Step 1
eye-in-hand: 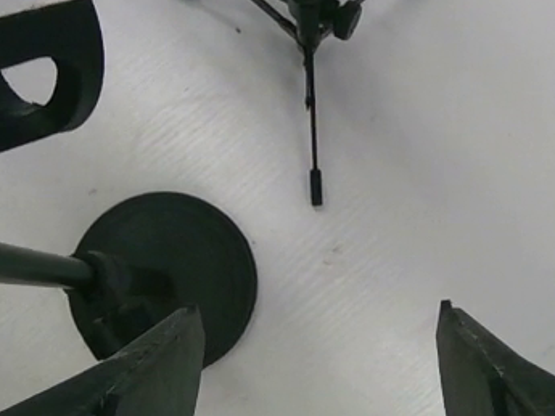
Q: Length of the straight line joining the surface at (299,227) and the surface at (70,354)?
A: Around 16.3 centimetres, point to point.
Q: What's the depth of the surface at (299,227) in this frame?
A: Roughly 40.8 centimetres from the viewpoint.
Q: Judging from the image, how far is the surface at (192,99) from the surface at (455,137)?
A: Around 17.6 centimetres, point to point.
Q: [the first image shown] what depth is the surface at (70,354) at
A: About 40.2 centimetres.
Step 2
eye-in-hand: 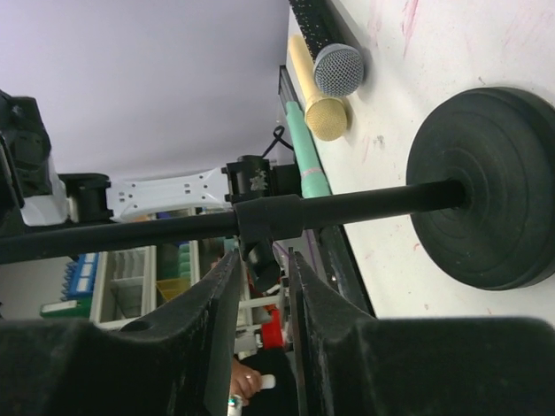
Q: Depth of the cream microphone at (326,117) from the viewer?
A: That's 39.7 centimetres.
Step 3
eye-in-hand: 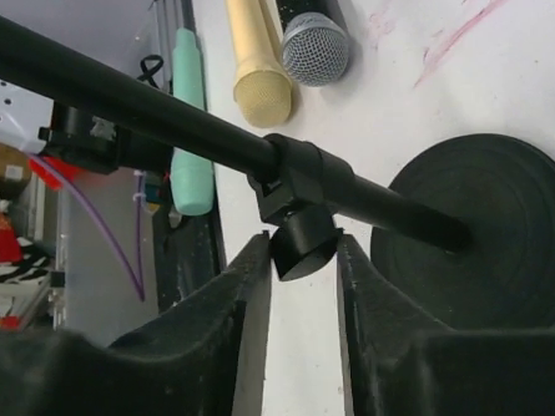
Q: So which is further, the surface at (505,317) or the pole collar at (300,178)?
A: The surface at (505,317), by depth.
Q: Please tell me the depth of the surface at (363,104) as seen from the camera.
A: Its depth is about 34.6 centimetres.
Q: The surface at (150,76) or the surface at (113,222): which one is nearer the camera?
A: That would be the surface at (150,76).
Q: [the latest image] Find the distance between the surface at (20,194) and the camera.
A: The surface at (20,194) sits about 225.7 centimetres away.
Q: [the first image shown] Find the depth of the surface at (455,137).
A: The depth is 41.2 centimetres.
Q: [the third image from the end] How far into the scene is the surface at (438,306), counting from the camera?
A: 39.4 centimetres from the camera.
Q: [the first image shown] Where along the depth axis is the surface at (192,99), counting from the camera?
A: About 42.6 centimetres from the camera.
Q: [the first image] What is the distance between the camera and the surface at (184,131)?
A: It's 42.2 centimetres away.
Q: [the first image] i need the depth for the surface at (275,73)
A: It's roughly 42.6 centimetres from the lens.
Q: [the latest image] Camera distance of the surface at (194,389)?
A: Looks like 6.4 centimetres.
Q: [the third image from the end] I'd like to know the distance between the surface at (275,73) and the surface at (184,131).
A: Roughly 7.1 centimetres in a straight line.
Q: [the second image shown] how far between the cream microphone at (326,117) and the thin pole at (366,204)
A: Around 23.9 centimetres.
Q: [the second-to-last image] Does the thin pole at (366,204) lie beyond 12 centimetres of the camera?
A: Yes.
